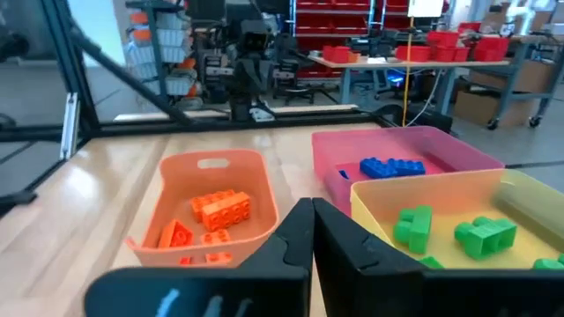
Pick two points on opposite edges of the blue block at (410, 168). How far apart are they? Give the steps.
True span ≈ 5.6 cm
Edge pixels: (392, 166), (425, 170)
Apparent span = √((425 − 392)² + (170 − 166)²) = 33 px
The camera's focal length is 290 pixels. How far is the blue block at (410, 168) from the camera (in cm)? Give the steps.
Depth = focal length × true span / apparent span = 290 × 5.6 / 33 = 49.2 cm
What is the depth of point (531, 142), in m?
2.82
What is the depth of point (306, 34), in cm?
407.1
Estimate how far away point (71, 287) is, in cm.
29.9
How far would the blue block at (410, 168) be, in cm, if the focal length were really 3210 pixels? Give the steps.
Depth = focal length × true span / apparent span = 3210 × 5.6 / 33 = 544.7 cm
